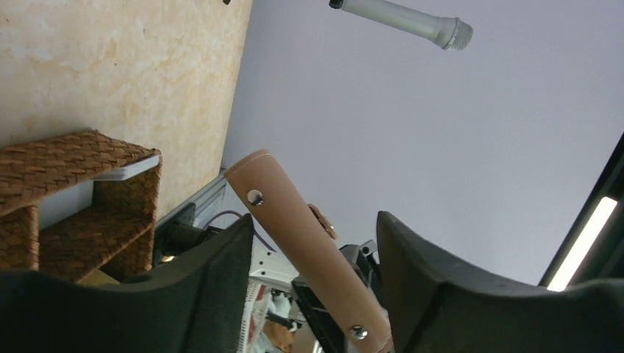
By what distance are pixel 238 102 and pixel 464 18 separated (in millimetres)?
572

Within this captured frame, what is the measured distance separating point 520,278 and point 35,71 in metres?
1.089

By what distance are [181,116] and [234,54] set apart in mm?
232

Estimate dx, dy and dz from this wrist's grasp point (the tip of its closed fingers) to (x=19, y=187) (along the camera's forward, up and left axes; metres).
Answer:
(0.053, 0.012, 0.192)

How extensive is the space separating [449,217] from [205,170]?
0.636 meters

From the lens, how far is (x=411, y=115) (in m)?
0.787

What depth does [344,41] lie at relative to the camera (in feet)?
2.474

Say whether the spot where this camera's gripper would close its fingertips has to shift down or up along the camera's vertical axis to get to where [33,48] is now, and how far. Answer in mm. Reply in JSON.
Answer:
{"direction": "up", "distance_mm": 121}

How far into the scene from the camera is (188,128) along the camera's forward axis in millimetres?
565

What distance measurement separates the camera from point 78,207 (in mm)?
343

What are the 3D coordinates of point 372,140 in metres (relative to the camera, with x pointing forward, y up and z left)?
(0.814, 0.091, -0.142)

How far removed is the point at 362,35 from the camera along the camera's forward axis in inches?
29.42

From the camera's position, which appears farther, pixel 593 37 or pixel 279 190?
pixel 593 37

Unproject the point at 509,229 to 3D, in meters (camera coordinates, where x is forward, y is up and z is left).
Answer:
(0.851, -0.144, -0.519)

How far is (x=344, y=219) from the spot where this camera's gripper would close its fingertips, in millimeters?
741

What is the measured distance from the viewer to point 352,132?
0.813m

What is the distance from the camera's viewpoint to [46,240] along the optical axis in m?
0.295

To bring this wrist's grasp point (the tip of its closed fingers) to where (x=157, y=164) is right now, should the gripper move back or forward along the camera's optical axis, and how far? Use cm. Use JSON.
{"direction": "forward", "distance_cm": 19.4}

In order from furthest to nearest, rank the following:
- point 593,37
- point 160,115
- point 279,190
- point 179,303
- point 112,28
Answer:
point 593,37, point 160,115, point 112,28, point 279,190, point 179,303

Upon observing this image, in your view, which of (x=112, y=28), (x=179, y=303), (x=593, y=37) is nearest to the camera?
(x=179, y=303)

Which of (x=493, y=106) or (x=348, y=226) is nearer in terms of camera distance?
(x=493, y=106)

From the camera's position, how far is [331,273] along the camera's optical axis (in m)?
0.138

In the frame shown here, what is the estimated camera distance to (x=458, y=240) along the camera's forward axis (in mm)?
870

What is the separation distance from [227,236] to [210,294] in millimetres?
37

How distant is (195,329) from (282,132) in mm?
782

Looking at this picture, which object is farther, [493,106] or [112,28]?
[493,106]

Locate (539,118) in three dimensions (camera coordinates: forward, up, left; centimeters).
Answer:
(76.1, 14.0, -53.6)
